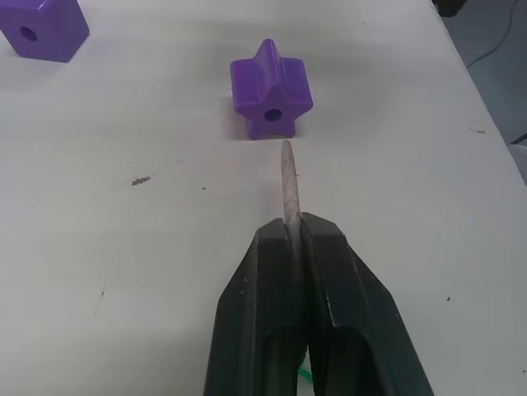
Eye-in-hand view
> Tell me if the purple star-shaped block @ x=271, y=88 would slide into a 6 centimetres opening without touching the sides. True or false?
True.
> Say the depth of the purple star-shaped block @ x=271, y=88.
0.122 metres.
